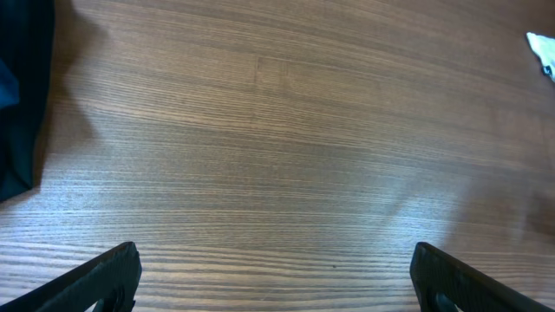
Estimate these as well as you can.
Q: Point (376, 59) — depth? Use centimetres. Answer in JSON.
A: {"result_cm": 39.2}
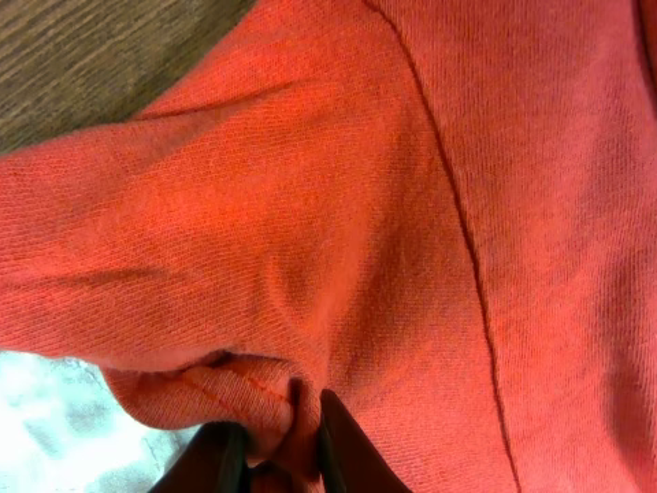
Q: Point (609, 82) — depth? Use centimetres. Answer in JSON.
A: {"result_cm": 11.4}
